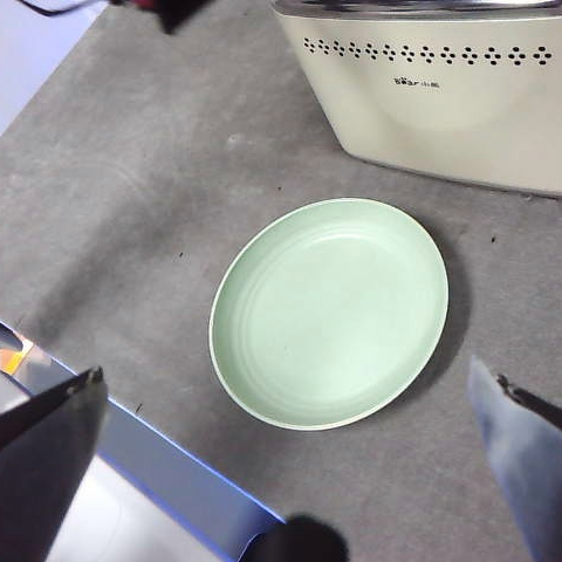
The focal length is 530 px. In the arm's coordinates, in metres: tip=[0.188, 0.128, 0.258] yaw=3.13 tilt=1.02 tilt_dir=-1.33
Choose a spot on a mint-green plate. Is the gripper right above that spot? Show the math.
Mint-green plate: pixel (331, 310)
Going straight down, the gripper lands at: (440, 536)
Error right in the picture ≈ -0.061 m
Error up in the picture ≈ 0.166 m
Picture right, in the arm's axes = (cos(yaw), sin(yaw)) = (cos(3.13), sin(3.13)) = (-1.000, 0.012)
Picture up, in the arm's axes = (-sin(yaw), cos(yaw)) = (-0.012, -1.000)
Move = error right · picture right + error up · picture up = -0.061 · (-1.000, 0.012) + 0.166 · (-0.012, -1.000) = (0.059, -0.167) m
Target = tip + move = (0.188, 0.128) + (0.059, -0.167) = (0.247, -0.039) m
Length of the move = √(0.059² + (-0.167)²) = 0.177 m
Lined up (within 0.02 m)? 0.177 ≥ 0.02, so no
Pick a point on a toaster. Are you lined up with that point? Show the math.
Toaster: pixel (472, 104)
Going straight down, the gripper lands at: (440, 536)
Error right in the picture ≈ 0.070 m
Error up in the picture ≈ 0.231 m
Picture right, in the arm's axes = (cos(yaw), sin(yaw)) = (cos(3.13), sin(3.13)) = (-1.000, 0.012)
Picture up, in the arm's axes = (-sin(yaw), cos(yaw)) = (-0.012, -1.000)
Move = error right · picture right + error up · picture up = 0.070 · (-1.000, 0.012) + 0.231 · (-0.012, -1.000) = (-0.073, -0.230) m
Target = tip + move = (0.188, 0.128) + (-0.073, -0.230) = (0.115, -0.102) m
Length of the move = √((-0.073)² + (-0.230)²) = 0.241 m
Lined up (within 0.02 m)? 0.241 ≥ 0.02, so no
